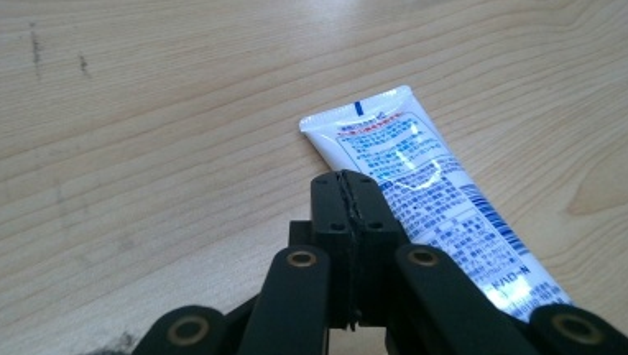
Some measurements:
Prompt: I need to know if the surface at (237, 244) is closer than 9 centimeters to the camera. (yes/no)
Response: no

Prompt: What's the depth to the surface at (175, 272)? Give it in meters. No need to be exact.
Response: 0.14

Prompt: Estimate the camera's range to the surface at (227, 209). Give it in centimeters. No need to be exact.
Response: 15

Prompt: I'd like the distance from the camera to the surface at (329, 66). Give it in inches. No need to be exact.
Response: 8

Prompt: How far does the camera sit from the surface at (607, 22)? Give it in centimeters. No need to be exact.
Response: 24

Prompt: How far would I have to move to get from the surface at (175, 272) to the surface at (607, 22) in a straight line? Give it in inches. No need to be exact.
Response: 12

